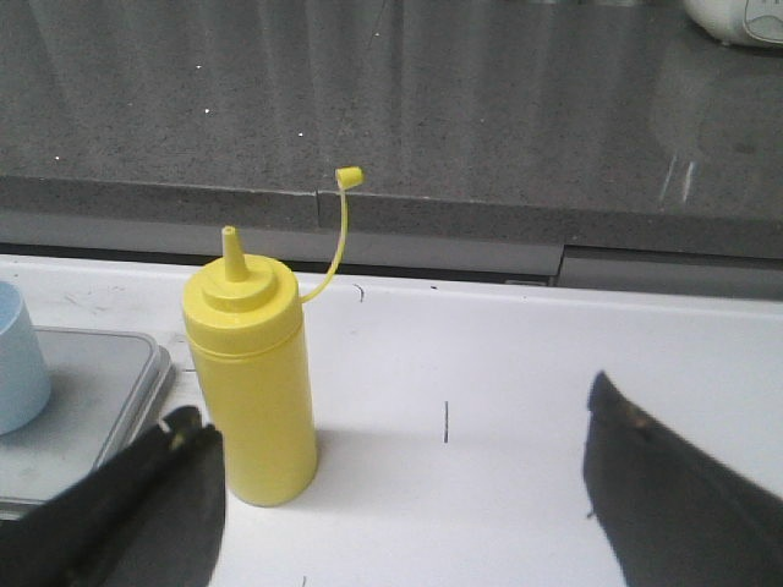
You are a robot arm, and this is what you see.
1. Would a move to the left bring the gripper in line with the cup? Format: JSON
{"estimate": true}
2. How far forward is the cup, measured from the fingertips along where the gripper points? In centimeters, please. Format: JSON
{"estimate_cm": 24.0}
